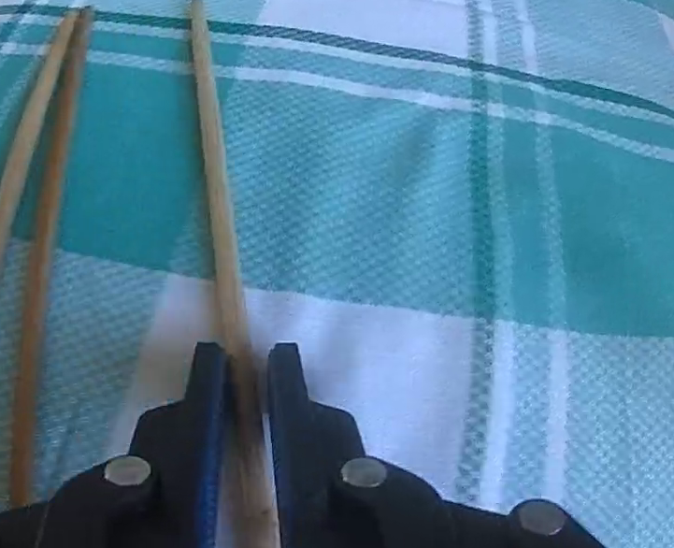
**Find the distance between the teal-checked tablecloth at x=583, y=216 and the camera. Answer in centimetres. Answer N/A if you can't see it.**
about 16.1 cm

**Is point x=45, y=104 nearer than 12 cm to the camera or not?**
no

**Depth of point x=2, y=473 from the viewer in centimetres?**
about 10.8 cm

